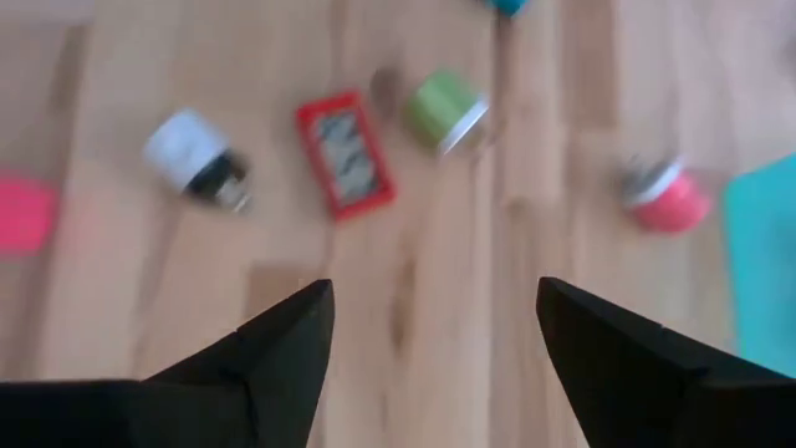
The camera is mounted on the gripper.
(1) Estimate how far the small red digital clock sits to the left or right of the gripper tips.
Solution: Left: 4.4 centimeters.
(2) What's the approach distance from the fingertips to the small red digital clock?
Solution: ~11.8 centimeters.
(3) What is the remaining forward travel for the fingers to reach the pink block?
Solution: ~7.7 centimeters.
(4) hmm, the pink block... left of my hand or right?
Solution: Left.
